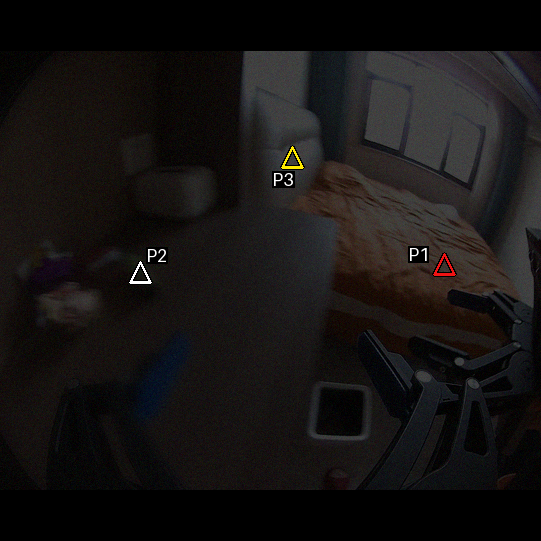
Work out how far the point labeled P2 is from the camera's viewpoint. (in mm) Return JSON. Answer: {"answer_mm": 229}
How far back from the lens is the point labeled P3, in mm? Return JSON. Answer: {"answer_mm": 837}
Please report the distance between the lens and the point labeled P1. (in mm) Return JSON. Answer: {"answer_mm": 808}
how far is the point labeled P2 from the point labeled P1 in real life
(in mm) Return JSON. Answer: {"answer_mm": 1225}
